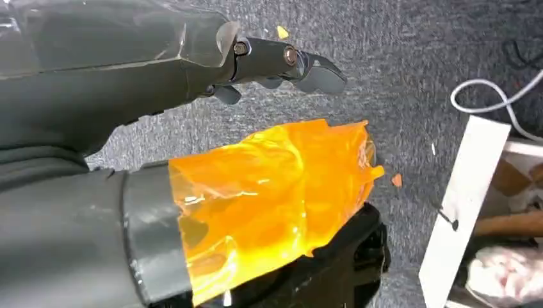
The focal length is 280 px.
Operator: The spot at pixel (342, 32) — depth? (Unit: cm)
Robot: 63.7 cm.
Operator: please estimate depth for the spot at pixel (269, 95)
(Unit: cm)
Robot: 73.4 cm.
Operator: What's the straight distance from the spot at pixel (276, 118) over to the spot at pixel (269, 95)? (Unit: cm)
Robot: 6.4 cm.
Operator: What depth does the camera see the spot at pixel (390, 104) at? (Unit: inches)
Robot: 24.8 in.
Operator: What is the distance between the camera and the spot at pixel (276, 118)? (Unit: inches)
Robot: 29.1 in.
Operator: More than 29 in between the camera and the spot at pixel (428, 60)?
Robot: No.
